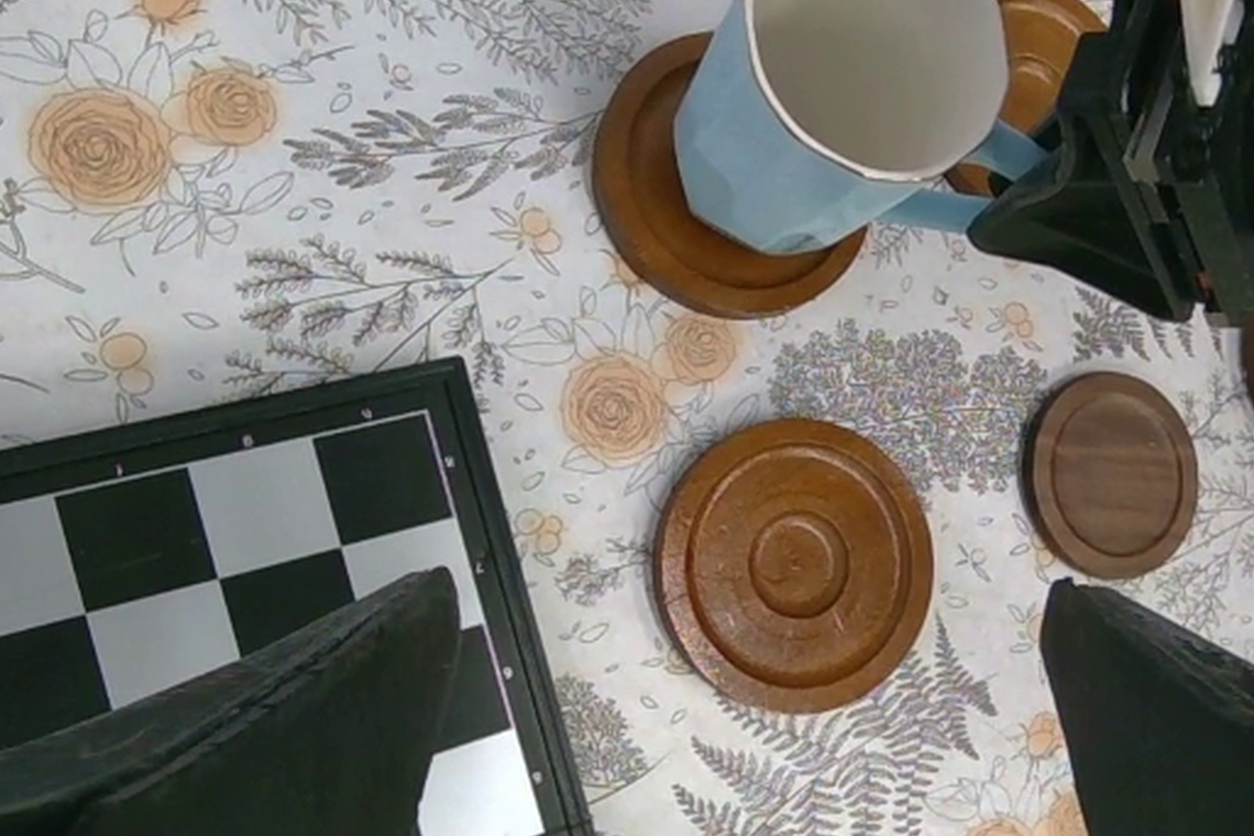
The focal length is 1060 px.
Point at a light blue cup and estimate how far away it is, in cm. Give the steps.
Pixel: (844, 94)
Opposite edges: (675, 138), (1003, 32)
Size in pixels = √((1003 - 675)² + (138 - 32)²) = 345 px
Real size ≈ 10.7 cm
Depth = focal length × real size / size in pixels = 1060 × 10.7 / 345 = 32.9 cm
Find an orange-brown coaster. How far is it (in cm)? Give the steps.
Pixel: (795, 553)
Opposite edges: (793, 419), (793, 710)
Size in pixels = 710 - 419 = 291 px
Real size ≈ 10.7 cm
Depth = focal length × real size / size in pixels = 1060 × 10.7 / 291 = 39.0 cm
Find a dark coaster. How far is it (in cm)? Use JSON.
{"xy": [1111, 480], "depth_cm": 45.0}
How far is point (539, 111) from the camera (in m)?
0.381
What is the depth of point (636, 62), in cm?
39.6
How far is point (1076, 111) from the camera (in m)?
0.254
